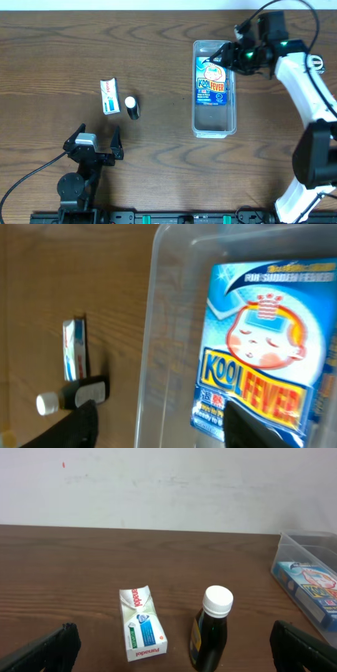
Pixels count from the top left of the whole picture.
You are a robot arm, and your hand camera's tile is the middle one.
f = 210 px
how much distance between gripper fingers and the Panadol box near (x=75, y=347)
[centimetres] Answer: 34.6 cm.
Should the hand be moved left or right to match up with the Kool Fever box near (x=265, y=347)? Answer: Right.
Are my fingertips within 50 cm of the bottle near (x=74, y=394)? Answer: Yes.
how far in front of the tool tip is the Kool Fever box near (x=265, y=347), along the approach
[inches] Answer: 3.6 in.
